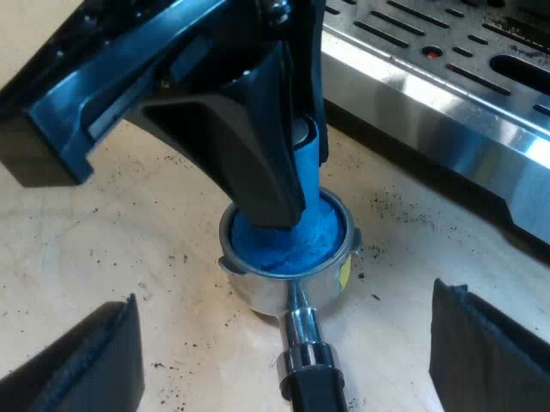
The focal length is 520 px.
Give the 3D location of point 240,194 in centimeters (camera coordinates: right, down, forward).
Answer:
(-1.5, -0.7, 18.4)

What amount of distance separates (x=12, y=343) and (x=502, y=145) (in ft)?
0.797

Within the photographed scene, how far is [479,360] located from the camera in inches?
3.63

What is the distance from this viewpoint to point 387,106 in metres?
0.282

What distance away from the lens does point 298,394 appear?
0.659ft

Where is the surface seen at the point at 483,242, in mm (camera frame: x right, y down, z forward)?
(104, 14, 274)

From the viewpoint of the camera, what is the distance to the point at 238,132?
0.152 metres

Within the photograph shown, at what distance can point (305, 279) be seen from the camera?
0.703 feet

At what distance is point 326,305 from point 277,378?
0.139ft

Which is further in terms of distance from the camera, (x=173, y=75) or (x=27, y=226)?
(x=27, y=226)

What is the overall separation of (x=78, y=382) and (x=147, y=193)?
0.229 m

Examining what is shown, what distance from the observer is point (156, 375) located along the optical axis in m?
0.230

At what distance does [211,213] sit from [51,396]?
220mm

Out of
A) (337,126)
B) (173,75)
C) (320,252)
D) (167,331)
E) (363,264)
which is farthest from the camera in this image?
(337,126)

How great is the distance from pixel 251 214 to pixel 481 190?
13.9 cm

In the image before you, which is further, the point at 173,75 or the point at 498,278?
the point at 498,278

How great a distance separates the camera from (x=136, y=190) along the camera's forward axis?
0.299 m

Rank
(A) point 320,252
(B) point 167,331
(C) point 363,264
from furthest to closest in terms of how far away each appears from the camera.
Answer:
(C) point 363,264 → (B) point 167,331 → (A) point 320,252

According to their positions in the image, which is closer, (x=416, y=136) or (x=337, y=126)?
(x=416, y=136)

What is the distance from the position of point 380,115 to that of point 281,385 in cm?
15.5

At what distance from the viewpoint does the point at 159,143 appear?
0.322 metres

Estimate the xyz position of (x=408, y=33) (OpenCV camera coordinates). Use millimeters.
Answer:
(70, -102, 296)

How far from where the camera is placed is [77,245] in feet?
0.901
